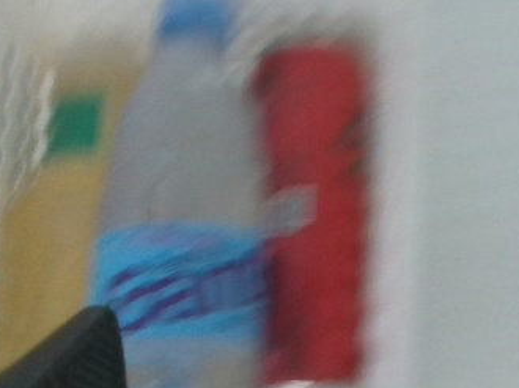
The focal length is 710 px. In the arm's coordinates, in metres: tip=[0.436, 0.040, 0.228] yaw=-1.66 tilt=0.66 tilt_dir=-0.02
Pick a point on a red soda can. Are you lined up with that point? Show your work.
Red soda can: at (310, 74)
Where the gripper would land if lowered straight down: (361, 361)
Error right in the image ≈ -0.014 m
Error up in the image ≈ 0.117 m
Image right, in the arm's axes = (cos(yaw), sin(yaw)) = (cos(-1.66), sin(-1.66)) = (-0.089, -0.996)
Image up, in the arm's axes = (-sin(yaw), cos(yaw)) = (0.996, -0.089)
Move = error right × image right + error up × image up = -0.014 × (-0.089, -0.996) + 0.117 × (0.996, -0.089) = (0.118, 0.004) m
Goal = tip + move = (0.436, 0.040) + (0.118, 0.004) = (0.554, 0.044) m
Distance to move = √(0.118² + 0.004²) = 0.118 m
Lined up (within 0.02 m)? 0.118 ≥ 0.02, so no
